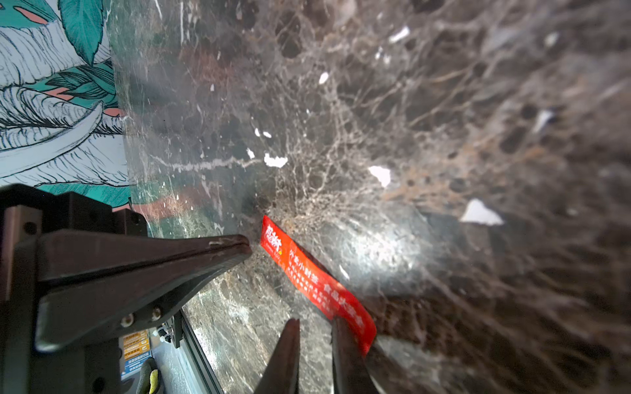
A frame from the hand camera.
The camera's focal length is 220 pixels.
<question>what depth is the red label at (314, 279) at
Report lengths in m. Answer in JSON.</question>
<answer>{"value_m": 0.102}</answer>
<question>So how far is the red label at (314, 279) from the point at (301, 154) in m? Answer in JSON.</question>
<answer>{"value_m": 0.053}</answer>
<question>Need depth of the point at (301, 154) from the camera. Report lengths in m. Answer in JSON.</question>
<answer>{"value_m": 0.097}</answer>
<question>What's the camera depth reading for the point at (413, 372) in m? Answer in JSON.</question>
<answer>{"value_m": 0.074}</answer>
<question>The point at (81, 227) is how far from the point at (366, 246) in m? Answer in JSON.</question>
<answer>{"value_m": 0.151}</answer>
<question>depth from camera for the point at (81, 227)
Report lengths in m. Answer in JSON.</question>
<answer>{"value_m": 0.120}</answer>
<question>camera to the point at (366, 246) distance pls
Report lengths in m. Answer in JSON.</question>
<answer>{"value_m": 0.080}</answer>
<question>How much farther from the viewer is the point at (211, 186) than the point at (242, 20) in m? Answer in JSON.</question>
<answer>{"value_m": 0.060}</answer>
